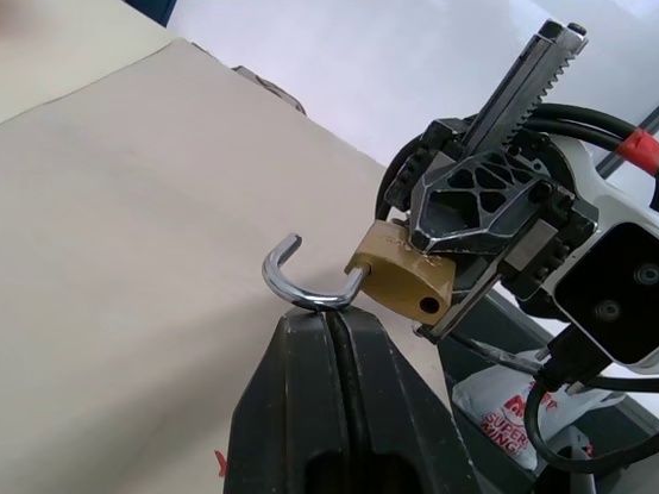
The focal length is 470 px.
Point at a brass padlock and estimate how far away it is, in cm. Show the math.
Pixel: (402, 273)
Endpoints: (359, 244), (450, 305)
Apparent size = √((450 - 359)² + (305 - 244)²) = 110 px
Real size ≈ 2.5 cm
Depth = focal length × real size / apparent size = 470 × 2.5 / 110 = 10.7 cm
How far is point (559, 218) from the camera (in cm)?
14.5
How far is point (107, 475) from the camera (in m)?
0.194
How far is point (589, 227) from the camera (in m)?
0.144
